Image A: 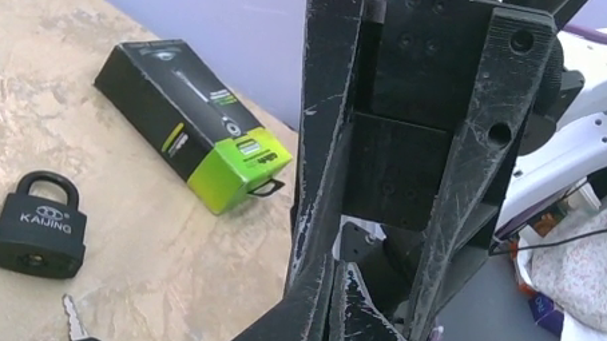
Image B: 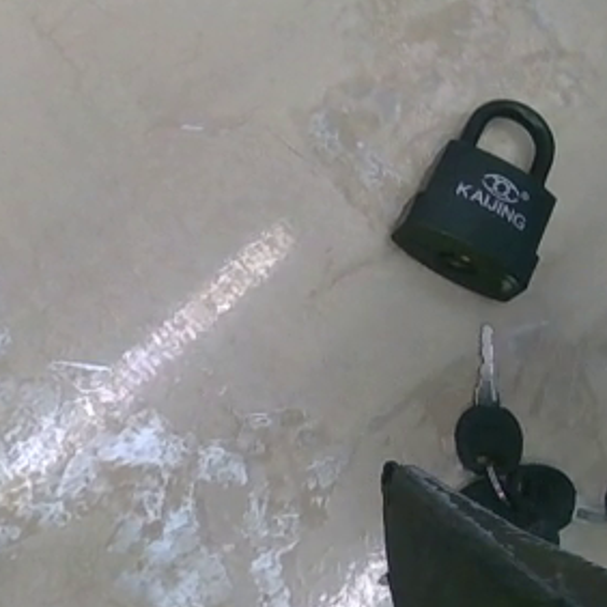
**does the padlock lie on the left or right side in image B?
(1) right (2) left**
(1) right

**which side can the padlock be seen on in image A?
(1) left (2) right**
(1) left

